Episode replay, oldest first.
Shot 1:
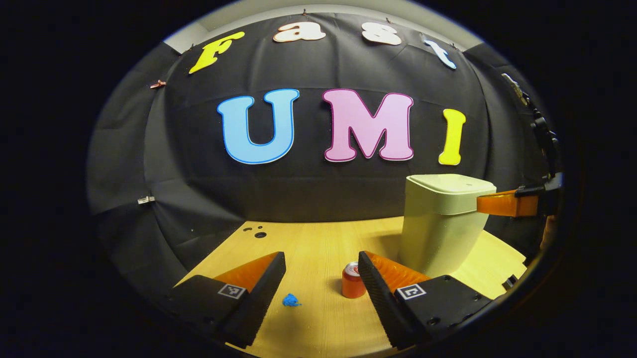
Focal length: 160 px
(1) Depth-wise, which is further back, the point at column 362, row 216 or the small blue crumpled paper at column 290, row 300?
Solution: the point at column 362, row 216
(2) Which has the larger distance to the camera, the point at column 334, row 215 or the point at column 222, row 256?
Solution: I'd go with the point at column 334, row 215.
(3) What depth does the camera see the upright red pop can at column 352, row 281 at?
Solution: I'd say 261 millimetres.
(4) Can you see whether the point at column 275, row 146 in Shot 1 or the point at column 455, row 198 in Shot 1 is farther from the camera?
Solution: It's the point at column 275, row 146 in Shot 1.
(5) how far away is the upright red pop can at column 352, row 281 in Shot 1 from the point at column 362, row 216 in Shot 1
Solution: It's about 451 millimetres.
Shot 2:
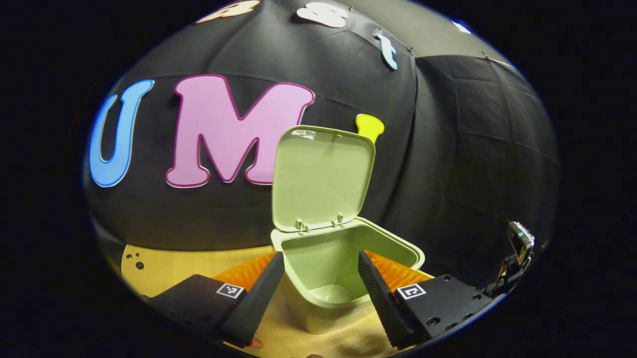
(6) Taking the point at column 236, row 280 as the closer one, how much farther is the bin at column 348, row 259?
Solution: Just about 257 millimetres.
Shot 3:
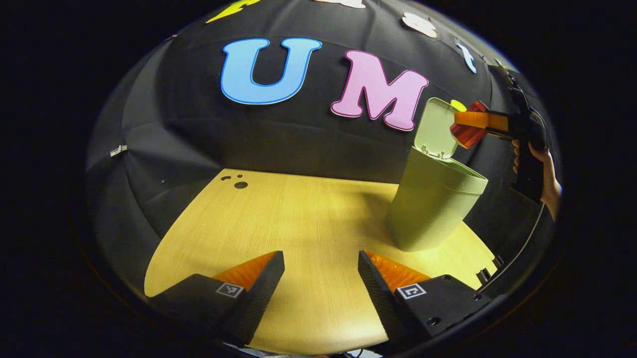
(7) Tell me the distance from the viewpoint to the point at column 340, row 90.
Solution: Looks like 460 millimetres.
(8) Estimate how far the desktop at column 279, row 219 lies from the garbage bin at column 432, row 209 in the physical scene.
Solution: ~417 millimetres
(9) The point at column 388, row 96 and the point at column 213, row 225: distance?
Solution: 769 millimetres
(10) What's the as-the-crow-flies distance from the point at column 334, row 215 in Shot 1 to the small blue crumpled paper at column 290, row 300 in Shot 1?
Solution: Roughly 460 millimetres in a straight line.
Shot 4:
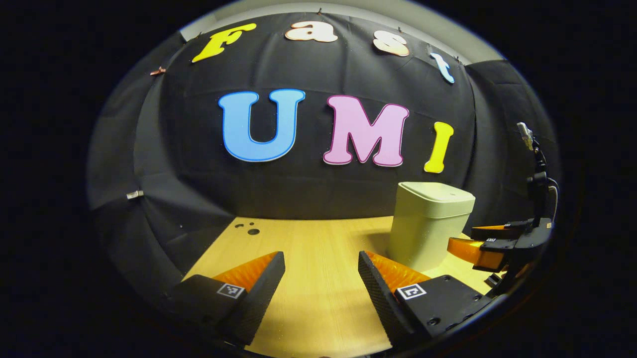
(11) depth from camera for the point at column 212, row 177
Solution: Depth: 588 millimetres.
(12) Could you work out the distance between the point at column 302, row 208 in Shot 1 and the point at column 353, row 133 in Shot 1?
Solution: Roughly 409 millimetres in a straight line.
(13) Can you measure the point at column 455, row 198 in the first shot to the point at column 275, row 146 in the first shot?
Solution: I get 578 millimetres.
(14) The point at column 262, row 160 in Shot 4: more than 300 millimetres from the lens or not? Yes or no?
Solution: yes
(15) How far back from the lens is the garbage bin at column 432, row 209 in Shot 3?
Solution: Roughly 298 millimetres from the viewpoint.
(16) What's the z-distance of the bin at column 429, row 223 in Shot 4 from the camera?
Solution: Somewhere near 301 millimetres.
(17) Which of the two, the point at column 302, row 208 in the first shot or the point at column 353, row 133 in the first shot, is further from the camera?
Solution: The more distant is the point at column 302, row 208 in the first shot.
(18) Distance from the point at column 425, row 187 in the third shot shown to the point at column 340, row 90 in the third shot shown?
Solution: That's roughly 441 millimetres.
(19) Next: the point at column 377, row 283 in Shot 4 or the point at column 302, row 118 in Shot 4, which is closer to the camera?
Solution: Closer: the point at column 377, row 283 in Shot 4
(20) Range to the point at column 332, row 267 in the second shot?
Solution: It's roughly 340 millimetres from the lens.
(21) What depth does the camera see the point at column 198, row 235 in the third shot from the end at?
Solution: Somewhere near 351 millimetres.
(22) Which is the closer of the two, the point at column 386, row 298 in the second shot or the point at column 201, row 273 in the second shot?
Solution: The point at column 386, row 298 in the second shot, it seems.
